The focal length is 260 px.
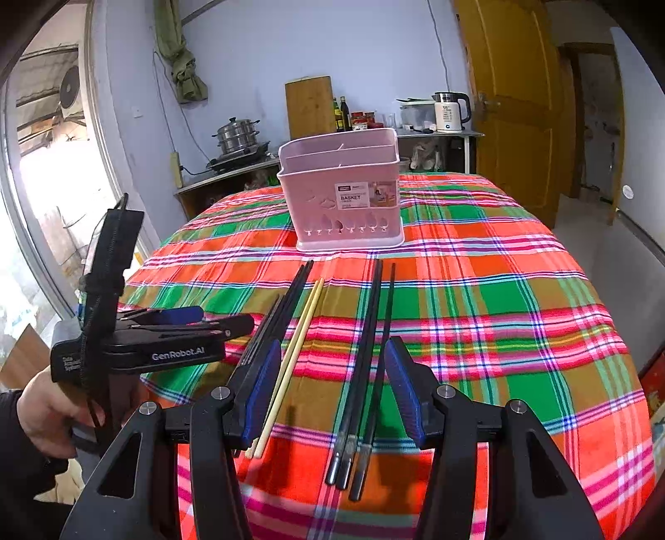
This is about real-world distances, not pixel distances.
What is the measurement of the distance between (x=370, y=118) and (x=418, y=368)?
175.0 centimetres

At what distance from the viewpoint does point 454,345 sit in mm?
187

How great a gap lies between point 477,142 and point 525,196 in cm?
57.3

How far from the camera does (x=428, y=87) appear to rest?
1.291 meters

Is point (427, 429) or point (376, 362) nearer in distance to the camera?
point (427, 429)

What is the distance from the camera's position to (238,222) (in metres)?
0.471

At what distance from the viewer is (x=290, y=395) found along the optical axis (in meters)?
0.180

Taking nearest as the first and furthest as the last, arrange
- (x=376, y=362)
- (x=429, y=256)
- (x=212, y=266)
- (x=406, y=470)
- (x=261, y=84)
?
(x=406, y=470) < (x=376, y=362) < (x=429, y=256) < (x=212, y=266) < (x=261, y=84)

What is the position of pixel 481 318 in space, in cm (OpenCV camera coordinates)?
(13.5, 3.5, 19.8)

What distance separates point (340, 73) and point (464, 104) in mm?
827

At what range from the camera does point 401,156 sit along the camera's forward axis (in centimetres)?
157.9

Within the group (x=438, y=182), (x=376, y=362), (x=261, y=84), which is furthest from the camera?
(x=261, y=84)

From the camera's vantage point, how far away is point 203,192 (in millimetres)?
1498

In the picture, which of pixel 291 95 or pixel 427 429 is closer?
pixel 427 429

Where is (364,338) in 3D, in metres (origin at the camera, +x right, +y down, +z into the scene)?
(0.029, 0.051, 0.212)

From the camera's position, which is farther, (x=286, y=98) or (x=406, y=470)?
(x=286, y=98)

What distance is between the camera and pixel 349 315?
0.778 feet

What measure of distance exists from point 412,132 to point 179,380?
5.068 ft

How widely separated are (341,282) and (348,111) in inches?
63.74

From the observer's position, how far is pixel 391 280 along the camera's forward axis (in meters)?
0.264

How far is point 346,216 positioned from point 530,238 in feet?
0.837

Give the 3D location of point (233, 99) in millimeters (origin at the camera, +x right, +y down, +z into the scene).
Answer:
(-694, -1283, 1396)

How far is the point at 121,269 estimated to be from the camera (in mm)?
118
